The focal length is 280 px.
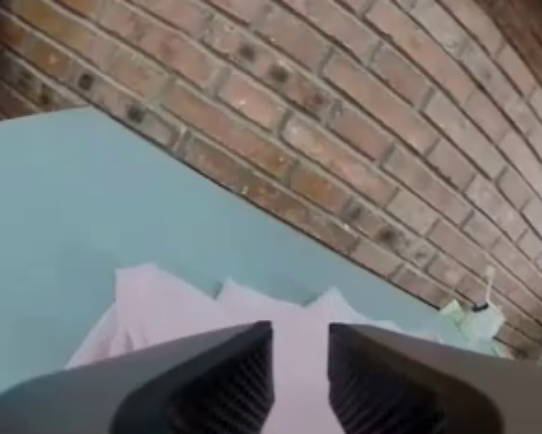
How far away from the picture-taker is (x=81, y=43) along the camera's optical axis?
0.374m

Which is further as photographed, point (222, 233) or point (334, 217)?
point (334, 217)

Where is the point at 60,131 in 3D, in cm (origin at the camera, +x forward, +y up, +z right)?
(31.1, 10.5, -27.4)

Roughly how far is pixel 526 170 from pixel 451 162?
0.679 ft

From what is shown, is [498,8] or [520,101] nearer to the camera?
[498,8]

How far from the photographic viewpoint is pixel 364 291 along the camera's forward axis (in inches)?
17.86

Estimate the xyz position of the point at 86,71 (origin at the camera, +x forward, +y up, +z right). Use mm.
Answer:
(394, 236, -315)

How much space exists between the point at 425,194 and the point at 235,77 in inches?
15.64

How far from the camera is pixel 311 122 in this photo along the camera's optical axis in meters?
0.429

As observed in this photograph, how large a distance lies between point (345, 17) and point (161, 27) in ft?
0.945

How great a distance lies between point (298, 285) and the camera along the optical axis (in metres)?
0.358

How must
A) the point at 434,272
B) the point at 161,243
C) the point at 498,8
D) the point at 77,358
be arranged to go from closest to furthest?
the point at 77,358 < the point at 161,243 < the point at 498,8 < the point at 434,272

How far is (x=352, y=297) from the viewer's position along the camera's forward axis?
0.412m

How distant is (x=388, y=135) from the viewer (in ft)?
1.427

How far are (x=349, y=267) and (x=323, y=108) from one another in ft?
0.939

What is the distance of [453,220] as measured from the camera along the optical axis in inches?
19.79

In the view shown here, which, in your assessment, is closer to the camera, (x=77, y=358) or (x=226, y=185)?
(x=77, y=358)

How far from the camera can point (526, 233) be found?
0.521 m

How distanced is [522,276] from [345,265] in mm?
531

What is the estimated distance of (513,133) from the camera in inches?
16.70

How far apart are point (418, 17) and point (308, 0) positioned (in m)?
0.184

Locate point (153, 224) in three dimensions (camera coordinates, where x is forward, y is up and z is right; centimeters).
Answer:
(29.2, -0.9, -12.5)

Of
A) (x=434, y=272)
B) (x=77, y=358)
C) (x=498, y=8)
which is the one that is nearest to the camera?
(x=77, y=358)
